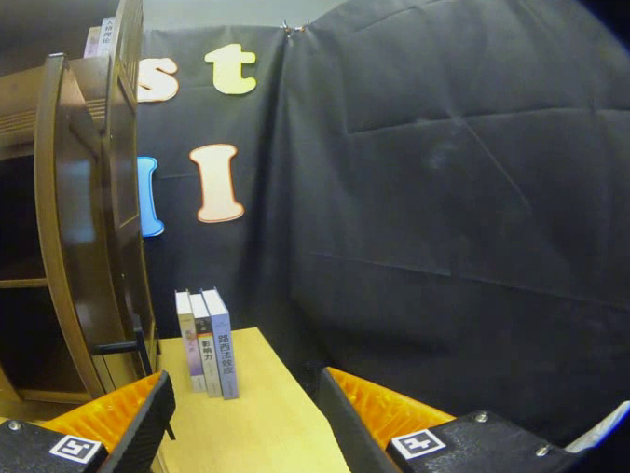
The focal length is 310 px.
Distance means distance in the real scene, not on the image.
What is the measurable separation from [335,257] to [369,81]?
57.7cm

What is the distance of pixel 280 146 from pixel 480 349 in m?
0.98

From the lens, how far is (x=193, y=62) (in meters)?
0.91

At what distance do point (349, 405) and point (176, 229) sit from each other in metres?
0.97

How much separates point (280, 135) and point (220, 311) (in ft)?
2.70

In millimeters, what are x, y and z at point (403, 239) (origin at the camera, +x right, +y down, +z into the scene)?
(204, 7, 666)

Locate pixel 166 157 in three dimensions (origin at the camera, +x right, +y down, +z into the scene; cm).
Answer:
(-49.9, -31.8, 89.9)

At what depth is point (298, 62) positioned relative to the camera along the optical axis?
1001 mm

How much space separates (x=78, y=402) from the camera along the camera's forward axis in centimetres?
32.9

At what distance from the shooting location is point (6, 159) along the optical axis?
234mm

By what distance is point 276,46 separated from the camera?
41.39 inches

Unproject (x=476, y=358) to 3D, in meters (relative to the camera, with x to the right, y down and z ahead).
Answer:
(0.344, 0.267, 0.494)

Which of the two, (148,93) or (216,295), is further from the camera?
(148,93)

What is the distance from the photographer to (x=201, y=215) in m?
0.98

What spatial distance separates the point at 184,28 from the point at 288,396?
150.5 centimetres

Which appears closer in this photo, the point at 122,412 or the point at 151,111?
the point at 122,412

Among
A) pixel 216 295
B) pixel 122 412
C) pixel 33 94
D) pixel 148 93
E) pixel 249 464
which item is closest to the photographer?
pixel 122 412

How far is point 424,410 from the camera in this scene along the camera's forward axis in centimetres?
9.6

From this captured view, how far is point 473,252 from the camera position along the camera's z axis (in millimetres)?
538

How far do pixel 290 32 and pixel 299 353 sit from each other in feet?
5.05

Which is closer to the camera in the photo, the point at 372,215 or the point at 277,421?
the point at 277,421

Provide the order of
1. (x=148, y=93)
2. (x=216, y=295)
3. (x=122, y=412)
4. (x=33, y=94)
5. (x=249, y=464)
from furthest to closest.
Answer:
(x=148, y=93) → (x=216, y=295) → (x=249, y=464) → (x=33, y=94) → (x=122, y=412)

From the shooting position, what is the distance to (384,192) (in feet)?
2.35
